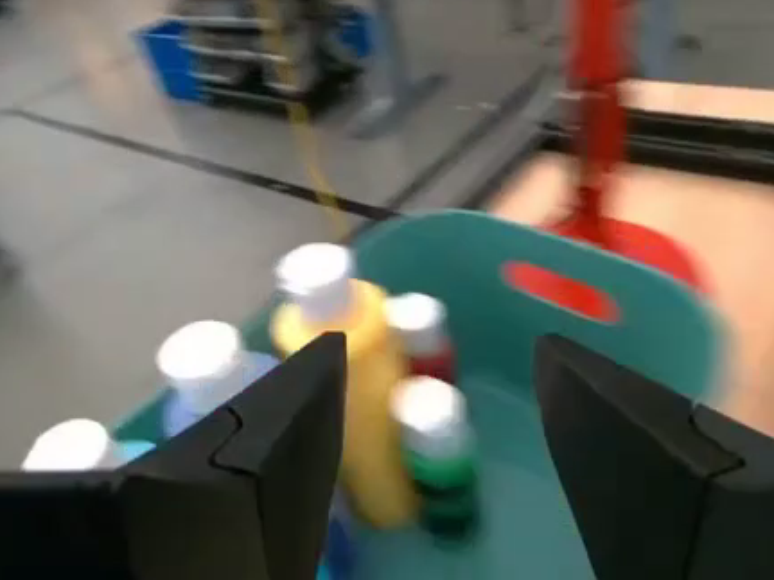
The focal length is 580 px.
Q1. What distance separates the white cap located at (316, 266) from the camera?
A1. approximately 9.3 in

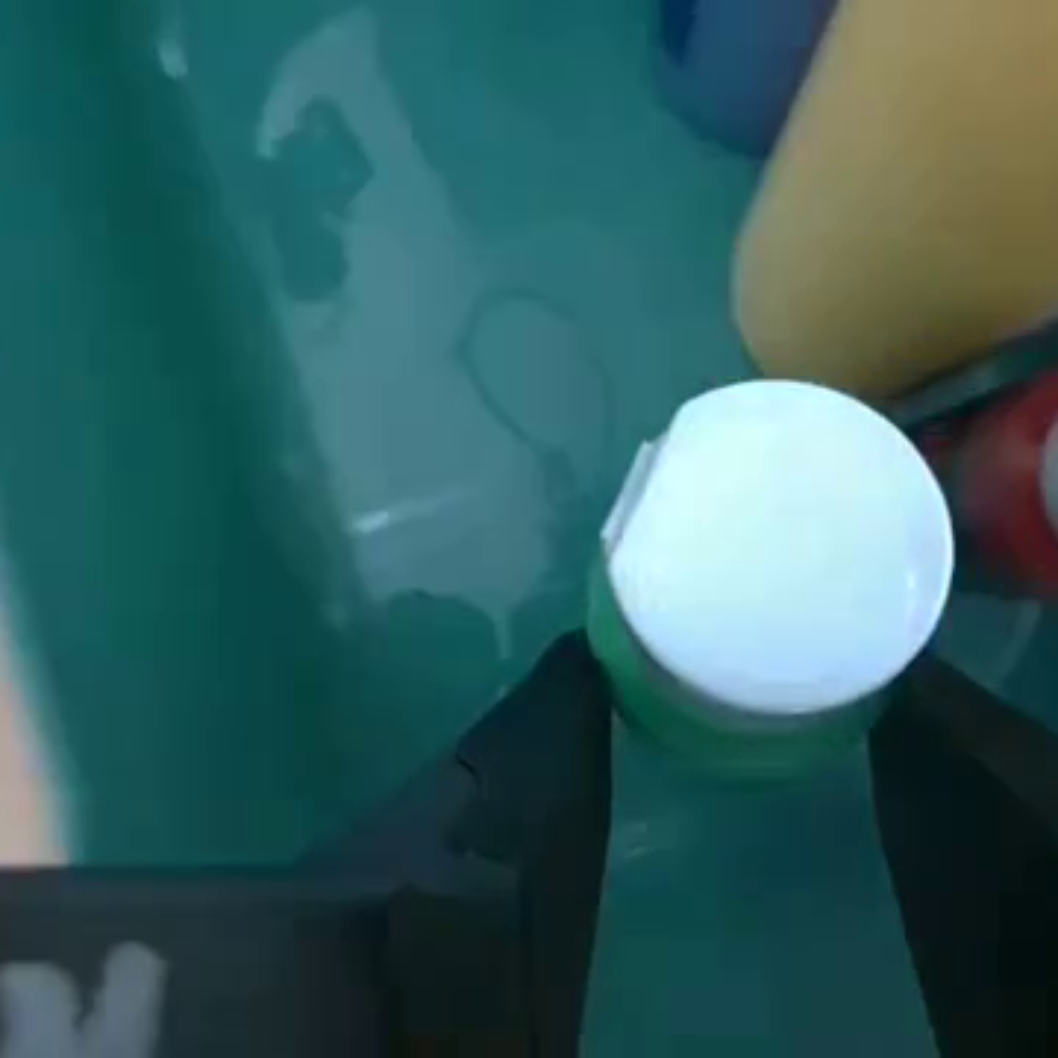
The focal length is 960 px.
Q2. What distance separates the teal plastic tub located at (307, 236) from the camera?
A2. approximately 7.4 in

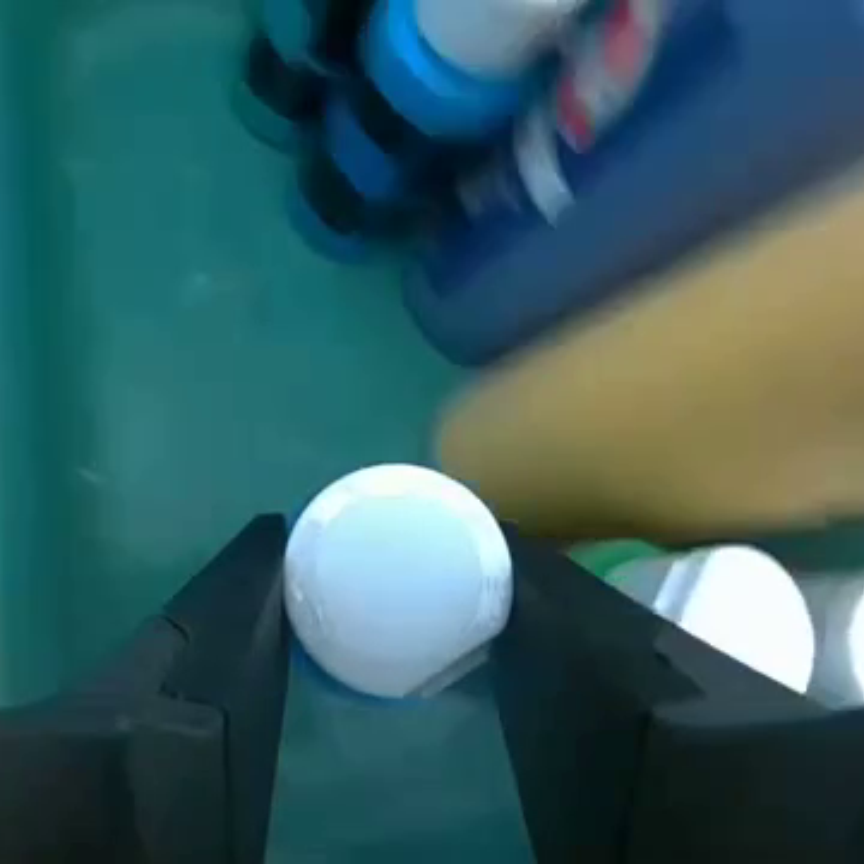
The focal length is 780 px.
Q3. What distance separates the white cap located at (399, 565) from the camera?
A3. approximately 3.6 in

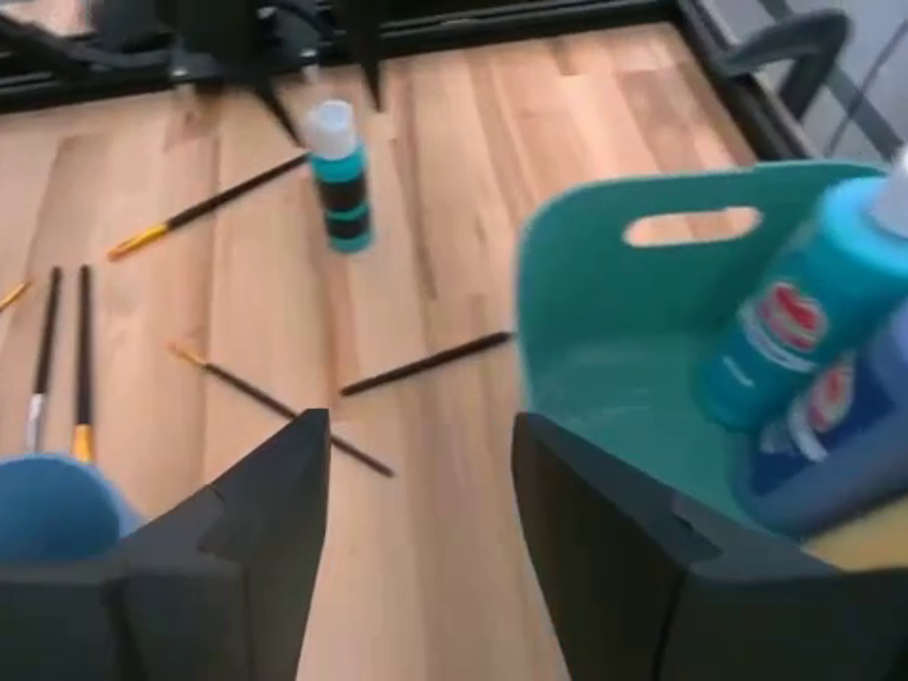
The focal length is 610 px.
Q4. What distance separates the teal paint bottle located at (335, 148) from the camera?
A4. approximately 13.6 in

